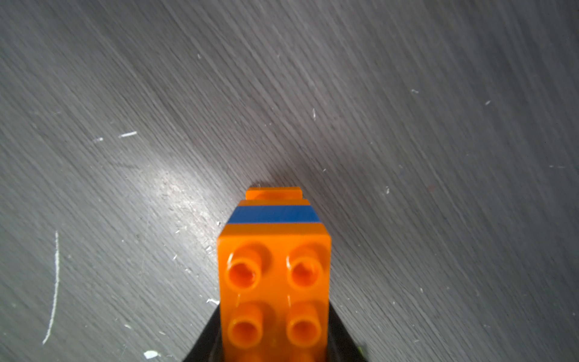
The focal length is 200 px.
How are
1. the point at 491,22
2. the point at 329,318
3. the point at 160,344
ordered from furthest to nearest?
the point at 160,344 → the point at 491,22 → the point at 329,318

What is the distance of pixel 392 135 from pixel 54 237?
0.21 meters

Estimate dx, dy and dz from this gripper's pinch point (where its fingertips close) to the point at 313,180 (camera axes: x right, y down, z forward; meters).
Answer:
(0.018, -0.051, 0.022)

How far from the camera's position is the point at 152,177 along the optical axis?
0.12 m

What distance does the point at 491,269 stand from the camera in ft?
0.41

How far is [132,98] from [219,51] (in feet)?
0.17

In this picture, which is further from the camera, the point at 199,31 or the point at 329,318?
the point at 199,31

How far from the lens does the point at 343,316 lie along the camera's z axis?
131mm

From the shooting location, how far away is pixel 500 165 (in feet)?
0.38

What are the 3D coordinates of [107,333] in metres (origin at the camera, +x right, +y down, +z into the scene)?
(-0.115, 0.094, 0.134)

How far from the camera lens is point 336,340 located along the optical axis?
66 millimetres

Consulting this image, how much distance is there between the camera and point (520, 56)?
106 mm

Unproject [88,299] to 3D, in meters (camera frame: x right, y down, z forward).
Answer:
(-0.124, 0.070, 0.130)

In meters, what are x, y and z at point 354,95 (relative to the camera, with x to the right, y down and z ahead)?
(0.040, -0.044, 0.110)

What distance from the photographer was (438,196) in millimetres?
118

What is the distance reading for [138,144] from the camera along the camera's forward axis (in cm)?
11.5

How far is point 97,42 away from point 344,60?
0.13 m

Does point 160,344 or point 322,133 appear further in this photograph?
point 160,344

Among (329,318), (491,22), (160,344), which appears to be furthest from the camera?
(160,344)

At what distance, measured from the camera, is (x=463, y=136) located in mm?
112

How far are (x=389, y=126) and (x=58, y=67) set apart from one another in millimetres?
182

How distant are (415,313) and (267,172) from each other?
127mm

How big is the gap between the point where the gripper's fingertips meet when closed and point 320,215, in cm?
4.7

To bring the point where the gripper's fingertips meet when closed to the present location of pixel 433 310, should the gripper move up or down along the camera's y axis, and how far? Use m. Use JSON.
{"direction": "down", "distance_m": 0.026}

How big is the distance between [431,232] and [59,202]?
22.3 centimetres

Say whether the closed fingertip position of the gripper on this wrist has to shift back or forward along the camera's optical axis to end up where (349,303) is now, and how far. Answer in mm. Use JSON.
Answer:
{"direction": "forward", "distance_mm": 34}
